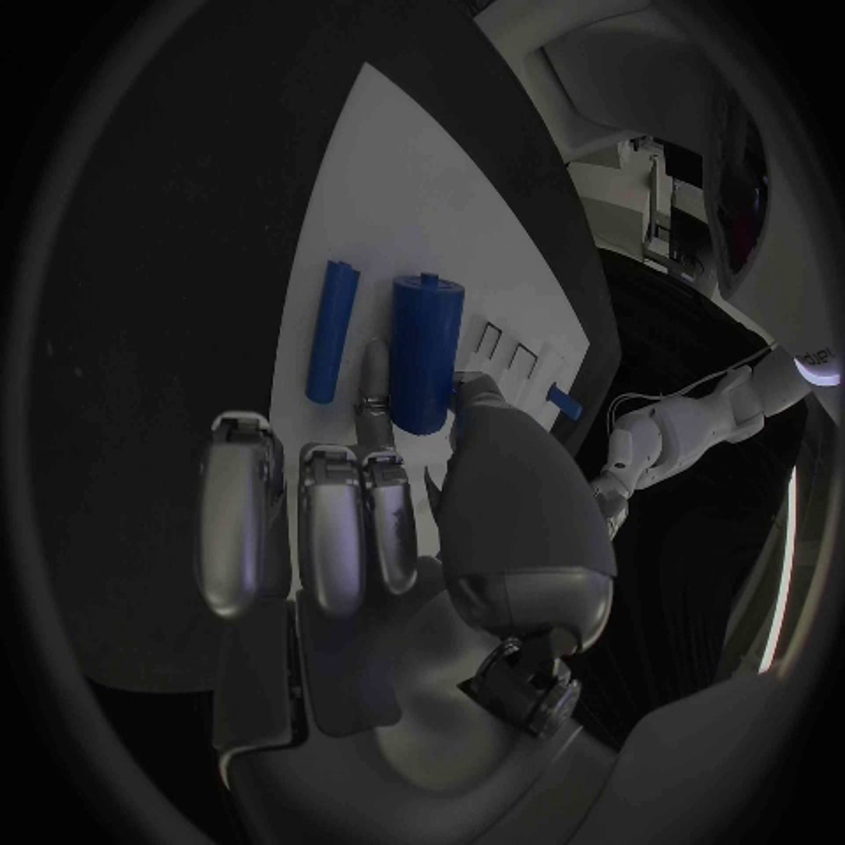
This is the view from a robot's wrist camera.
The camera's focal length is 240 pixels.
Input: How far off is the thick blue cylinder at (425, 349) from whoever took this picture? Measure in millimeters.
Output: Relative to the camera, the thick blue cylinder at (425, 349) sits at a depth of 107 mm.
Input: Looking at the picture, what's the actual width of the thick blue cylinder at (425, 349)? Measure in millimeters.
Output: To fit around the thick blue cylinder at (425, 349), the fingers should spread 32 mm.
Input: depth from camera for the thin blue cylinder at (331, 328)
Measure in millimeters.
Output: In camera coordinates, the thin blue cylinder at (331, 328) has a depth of 93 mm.
